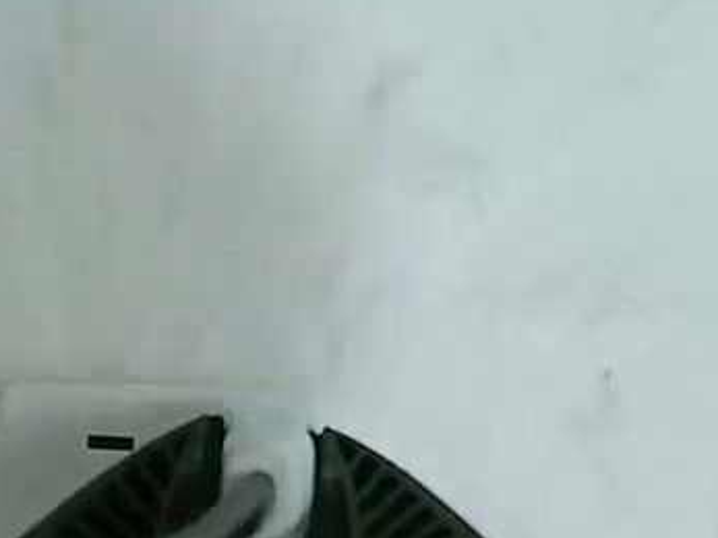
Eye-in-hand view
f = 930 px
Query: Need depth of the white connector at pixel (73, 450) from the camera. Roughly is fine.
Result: That's 0.14m.
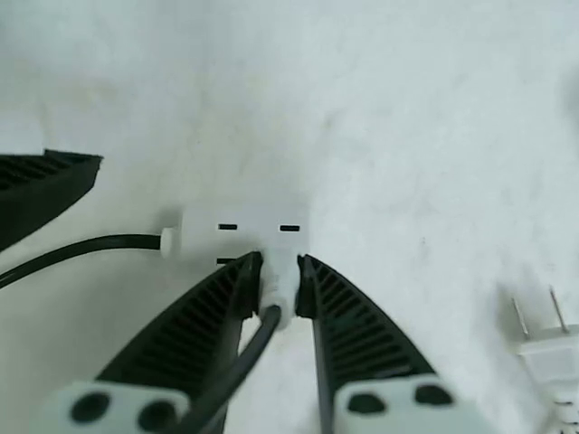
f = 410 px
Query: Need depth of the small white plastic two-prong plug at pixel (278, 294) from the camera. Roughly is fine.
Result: That's 0.12m.
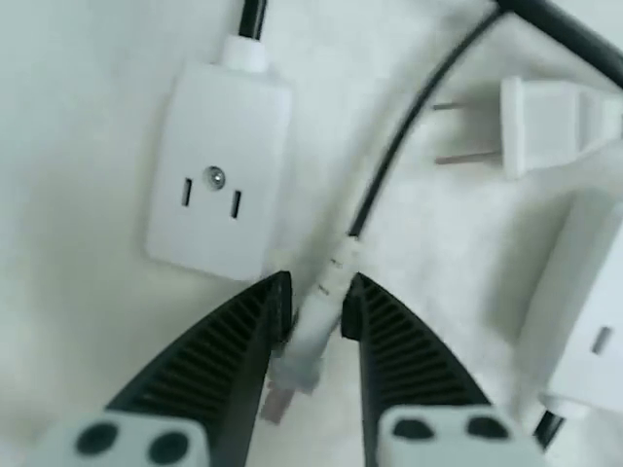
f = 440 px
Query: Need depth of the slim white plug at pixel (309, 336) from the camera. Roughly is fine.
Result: That's 0.12m.
